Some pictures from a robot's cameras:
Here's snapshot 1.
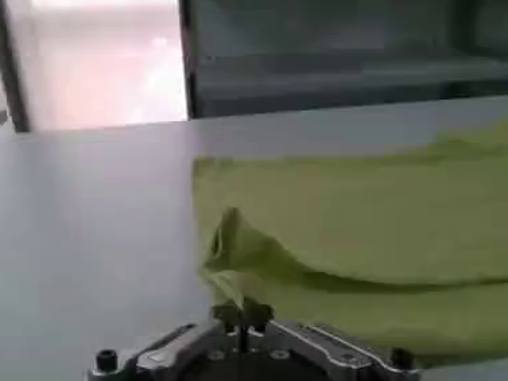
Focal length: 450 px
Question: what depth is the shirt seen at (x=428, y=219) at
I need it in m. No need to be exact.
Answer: 0.37 m

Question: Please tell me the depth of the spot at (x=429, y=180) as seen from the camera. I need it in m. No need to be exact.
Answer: 0.43 m

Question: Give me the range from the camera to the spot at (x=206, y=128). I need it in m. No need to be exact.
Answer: 0.63 m

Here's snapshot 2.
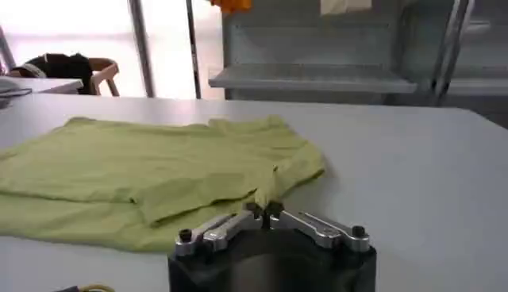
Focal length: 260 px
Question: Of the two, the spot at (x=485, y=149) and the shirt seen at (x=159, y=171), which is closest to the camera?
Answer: the shirt seen at (x=159, y=171)

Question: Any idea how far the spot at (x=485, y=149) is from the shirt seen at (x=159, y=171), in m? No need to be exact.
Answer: 0.50 m

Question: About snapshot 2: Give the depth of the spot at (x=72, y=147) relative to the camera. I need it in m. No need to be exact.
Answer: 0.44 m

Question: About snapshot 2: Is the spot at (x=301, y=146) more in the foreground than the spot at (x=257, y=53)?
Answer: yes

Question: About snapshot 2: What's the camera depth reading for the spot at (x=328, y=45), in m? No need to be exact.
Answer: 1.40 m

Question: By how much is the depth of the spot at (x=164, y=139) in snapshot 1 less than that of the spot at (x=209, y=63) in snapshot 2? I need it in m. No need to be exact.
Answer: 1.19 m

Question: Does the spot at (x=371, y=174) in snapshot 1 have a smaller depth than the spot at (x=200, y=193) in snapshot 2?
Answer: no

